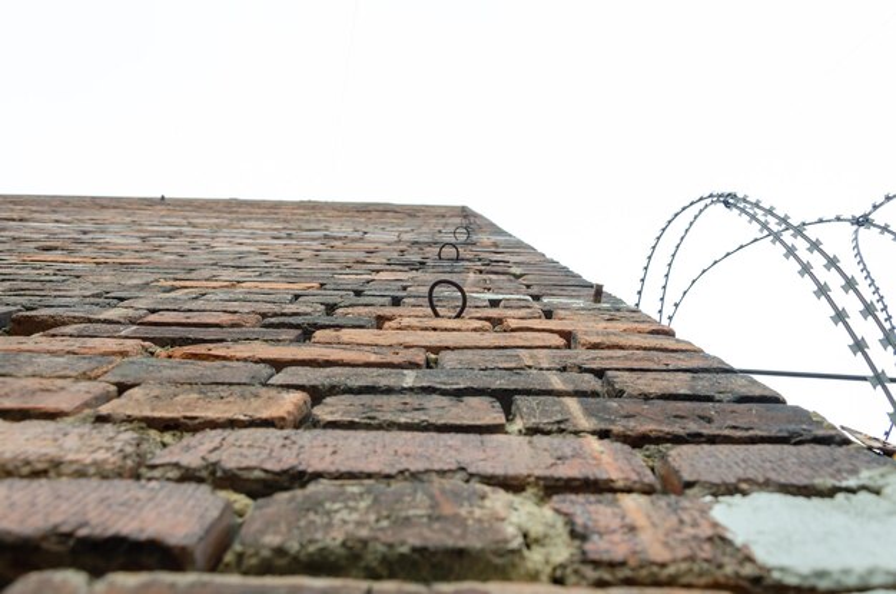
sensor-to-weathered brick @ (397, 460) distance - 37.5 cm.
the weathered brick @ (397, 460) longest dimension - 22.5 cm.
